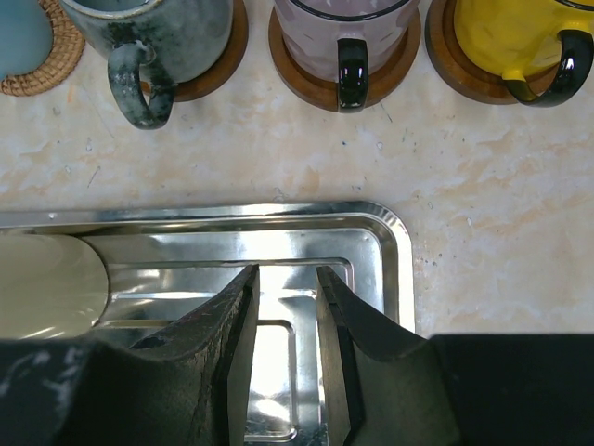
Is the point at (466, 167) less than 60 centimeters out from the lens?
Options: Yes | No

Yes

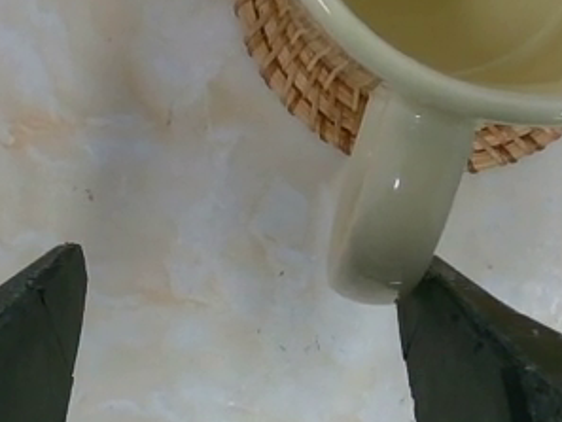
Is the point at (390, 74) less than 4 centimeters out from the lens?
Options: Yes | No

No

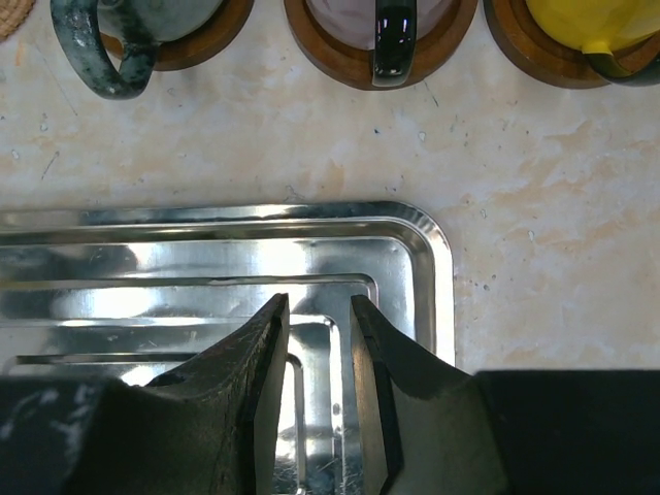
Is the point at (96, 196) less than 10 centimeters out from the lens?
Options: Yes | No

No

